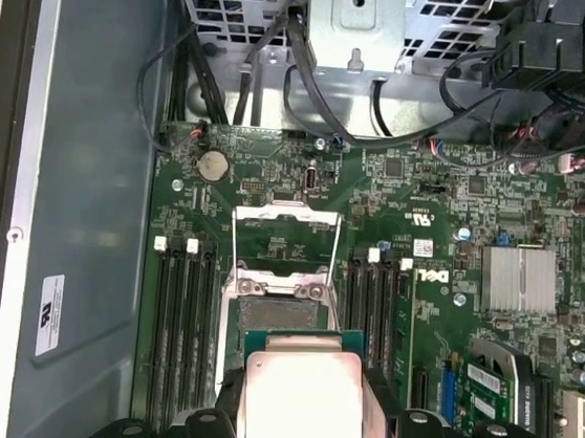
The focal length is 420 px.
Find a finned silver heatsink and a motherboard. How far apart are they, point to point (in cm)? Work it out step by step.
Finned silver heatsink: at (518, 276), depth ≈ 26.6 cm
Motherboard: at (457, 266), depth ≈ 27.7 cm
Gap across the image ≈ 3.5 cm
Depth gap = 27.7 - 26.6 = 1.1 cm
Total distance = √(gap across the image² + depth gap²) = √(3.5² + 1.1²) = 3.7 cm
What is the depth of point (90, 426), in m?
0.21
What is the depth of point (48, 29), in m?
0.13
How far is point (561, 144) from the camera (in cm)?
28.6
